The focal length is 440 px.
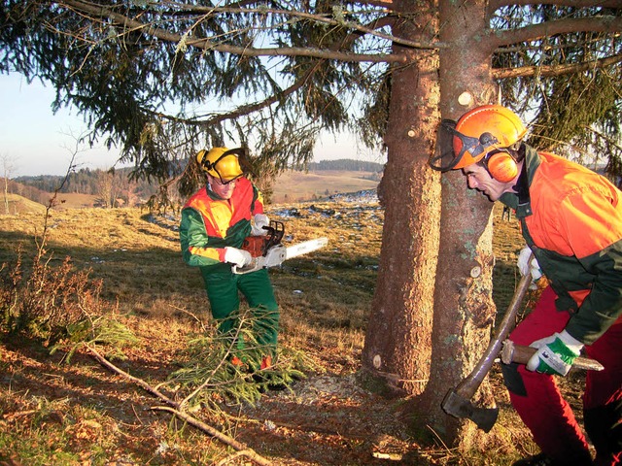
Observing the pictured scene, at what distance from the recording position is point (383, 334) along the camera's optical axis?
4.04 metres

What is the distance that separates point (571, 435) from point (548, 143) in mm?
3321

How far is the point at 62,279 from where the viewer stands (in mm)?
4953

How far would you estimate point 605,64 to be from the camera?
339cm

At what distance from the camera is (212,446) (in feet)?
9.30

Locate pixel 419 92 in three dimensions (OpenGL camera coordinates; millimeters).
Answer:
(927, 1201, -3748)

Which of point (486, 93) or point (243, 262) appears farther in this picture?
point (243, 262)

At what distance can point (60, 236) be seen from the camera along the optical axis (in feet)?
62.1

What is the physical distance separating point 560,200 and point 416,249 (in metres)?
1.68

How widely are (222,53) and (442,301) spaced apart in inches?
180

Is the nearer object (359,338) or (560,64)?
(560,64)

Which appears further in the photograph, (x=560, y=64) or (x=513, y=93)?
(x=513, y=93)

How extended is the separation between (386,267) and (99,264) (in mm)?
11711

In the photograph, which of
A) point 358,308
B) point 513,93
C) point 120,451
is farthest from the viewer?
point 358,308

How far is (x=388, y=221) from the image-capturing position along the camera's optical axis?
403cm

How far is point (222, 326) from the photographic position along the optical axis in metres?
4.27

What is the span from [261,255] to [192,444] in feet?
6.27

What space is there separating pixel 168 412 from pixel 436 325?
84.8 inches

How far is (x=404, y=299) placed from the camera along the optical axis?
12.8 feet

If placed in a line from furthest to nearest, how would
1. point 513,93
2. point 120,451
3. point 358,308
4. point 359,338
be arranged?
1. point 358,308
2. point 359,338
3. point 513,93
4. point 120,451

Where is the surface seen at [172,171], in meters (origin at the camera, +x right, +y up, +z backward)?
(-1.96, 0.87, -6.20)

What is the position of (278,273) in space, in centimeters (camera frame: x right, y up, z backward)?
(-114, -141, -1533)

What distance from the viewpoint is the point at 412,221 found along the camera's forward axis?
384 cm
